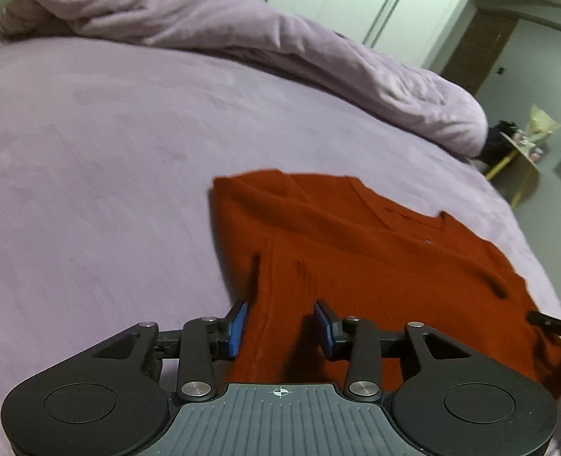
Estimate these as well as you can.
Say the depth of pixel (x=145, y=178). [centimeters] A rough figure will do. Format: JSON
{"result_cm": 23}
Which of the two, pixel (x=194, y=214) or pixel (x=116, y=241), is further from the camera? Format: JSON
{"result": "pixel (x=194, y=214)"}
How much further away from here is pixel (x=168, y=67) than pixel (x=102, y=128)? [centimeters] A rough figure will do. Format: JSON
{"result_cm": 19}
